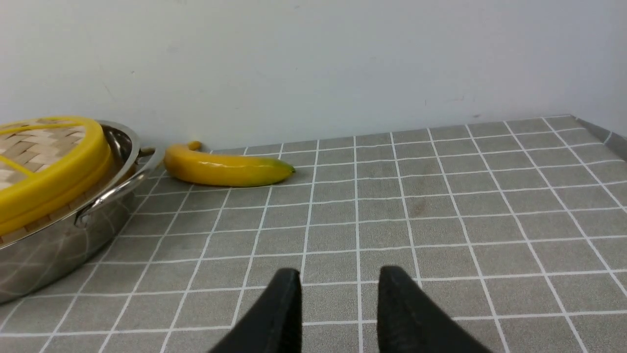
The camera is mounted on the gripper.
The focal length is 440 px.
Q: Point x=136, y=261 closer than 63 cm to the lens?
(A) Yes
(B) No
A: (A) Yes
